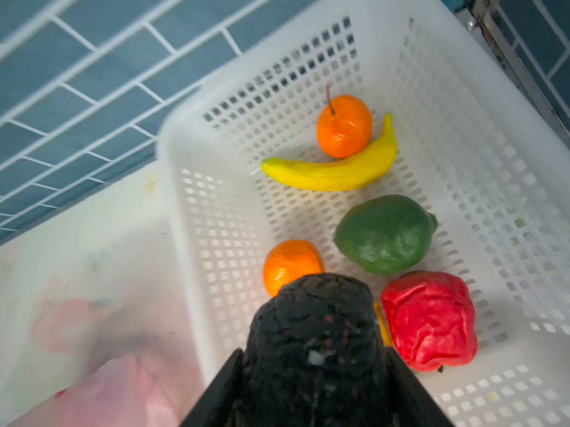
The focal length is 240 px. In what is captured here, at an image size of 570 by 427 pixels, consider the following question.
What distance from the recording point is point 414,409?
0.060 meters

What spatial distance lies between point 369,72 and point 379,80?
0.014m

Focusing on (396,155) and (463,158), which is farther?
(396,155)

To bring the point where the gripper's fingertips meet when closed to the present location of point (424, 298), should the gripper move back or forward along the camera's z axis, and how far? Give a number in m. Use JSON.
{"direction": "forward", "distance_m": 0.076}

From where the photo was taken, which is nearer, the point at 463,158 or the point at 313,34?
the point at 463,158

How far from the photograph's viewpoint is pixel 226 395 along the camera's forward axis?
73mm

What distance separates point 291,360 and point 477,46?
215 millimetres

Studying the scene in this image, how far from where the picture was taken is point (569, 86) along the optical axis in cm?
23.0

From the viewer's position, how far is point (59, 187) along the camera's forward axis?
467 millimetres

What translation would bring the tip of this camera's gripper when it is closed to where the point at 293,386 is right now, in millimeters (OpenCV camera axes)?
(-7, -11, -29)

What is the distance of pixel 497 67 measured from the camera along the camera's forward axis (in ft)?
0.483

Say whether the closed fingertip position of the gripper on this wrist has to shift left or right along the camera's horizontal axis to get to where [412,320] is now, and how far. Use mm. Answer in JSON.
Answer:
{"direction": "right", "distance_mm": 85}

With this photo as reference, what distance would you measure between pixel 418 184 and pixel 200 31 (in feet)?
0.938

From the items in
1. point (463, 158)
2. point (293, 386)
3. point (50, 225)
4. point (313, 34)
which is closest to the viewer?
point (293, 386)

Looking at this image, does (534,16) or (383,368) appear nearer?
(383,368)

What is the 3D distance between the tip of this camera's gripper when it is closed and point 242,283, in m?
0.151

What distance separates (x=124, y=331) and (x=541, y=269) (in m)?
0.474

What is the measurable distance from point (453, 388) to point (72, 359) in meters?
0.505

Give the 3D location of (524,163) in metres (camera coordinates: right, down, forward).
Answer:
(0.154, -0.031, 0.140)

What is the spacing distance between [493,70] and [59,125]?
0.480 metres

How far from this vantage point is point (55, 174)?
43.6cm

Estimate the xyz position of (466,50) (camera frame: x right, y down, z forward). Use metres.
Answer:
(0.127, -0.107, 0.159)

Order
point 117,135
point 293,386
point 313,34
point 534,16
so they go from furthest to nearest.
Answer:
point 117,135 → point 534,16 → point 313,34 → point 293,386

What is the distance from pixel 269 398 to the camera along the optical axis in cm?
6.5

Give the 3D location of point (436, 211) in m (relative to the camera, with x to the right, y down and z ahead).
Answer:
(0.155, -0.002, 0.231)

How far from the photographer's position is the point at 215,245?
0.234 meters

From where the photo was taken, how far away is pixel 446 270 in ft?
0.706
